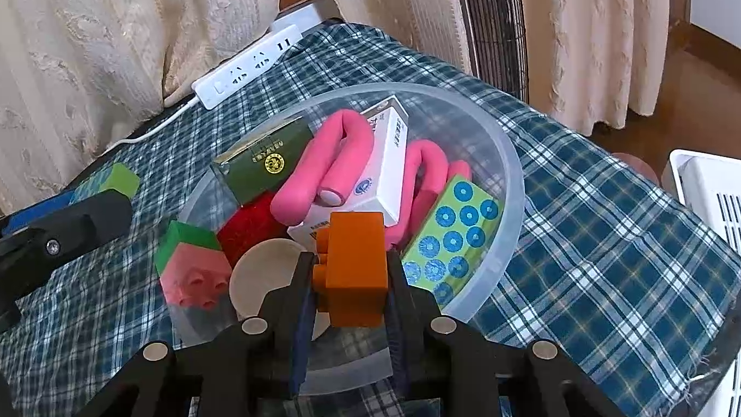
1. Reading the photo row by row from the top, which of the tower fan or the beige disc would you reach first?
the tower fan
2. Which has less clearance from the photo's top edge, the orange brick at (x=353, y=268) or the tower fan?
the tower fan
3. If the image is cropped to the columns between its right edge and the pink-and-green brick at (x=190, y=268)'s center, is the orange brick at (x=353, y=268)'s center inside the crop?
yes
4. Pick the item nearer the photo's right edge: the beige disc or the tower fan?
the tower fan
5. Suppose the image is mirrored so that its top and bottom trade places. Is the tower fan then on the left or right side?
right
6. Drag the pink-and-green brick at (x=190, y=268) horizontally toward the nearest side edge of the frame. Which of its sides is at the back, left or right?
right
